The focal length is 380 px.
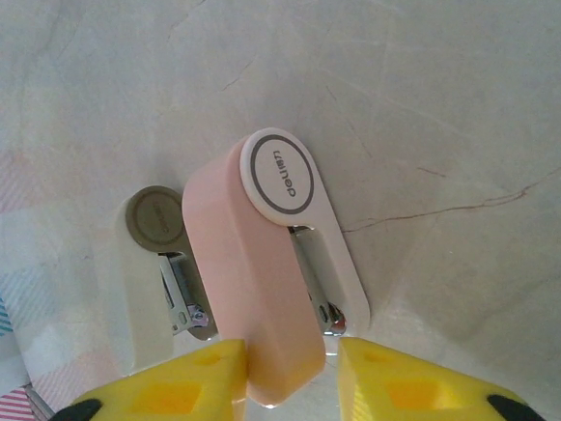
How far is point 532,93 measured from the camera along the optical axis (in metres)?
0.070

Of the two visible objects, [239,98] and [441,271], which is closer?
[441,271]

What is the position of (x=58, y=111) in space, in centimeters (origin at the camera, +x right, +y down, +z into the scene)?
(-12.6, -5.6, 21.6)

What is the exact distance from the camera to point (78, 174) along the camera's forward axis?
221 millimetres

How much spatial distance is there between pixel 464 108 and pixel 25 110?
0.901 feet

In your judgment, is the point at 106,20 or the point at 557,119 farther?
the point at 106,20

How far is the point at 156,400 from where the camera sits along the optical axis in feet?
0.233

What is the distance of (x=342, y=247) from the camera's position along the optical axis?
0.345 feet

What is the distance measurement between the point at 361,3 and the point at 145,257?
0.107m

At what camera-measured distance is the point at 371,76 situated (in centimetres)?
9.0

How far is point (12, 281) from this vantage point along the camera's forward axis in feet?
1.403

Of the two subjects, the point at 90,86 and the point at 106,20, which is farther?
the point at 90,86

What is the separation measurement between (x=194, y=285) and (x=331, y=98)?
93 mm

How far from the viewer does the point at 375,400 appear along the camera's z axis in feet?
0.202

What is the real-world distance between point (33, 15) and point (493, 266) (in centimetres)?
24.8

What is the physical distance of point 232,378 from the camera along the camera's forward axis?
7.2 cm

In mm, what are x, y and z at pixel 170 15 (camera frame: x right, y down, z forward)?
(-38, -67, 132)
